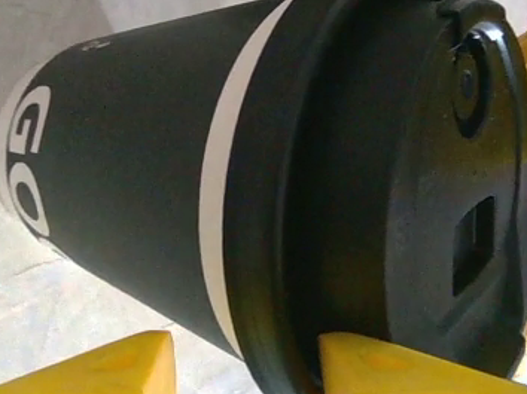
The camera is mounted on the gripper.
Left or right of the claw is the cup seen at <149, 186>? left
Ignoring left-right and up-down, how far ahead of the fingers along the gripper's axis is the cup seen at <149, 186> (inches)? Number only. 0.7
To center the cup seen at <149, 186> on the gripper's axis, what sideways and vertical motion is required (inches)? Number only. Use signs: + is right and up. (-0.7, 0.9)
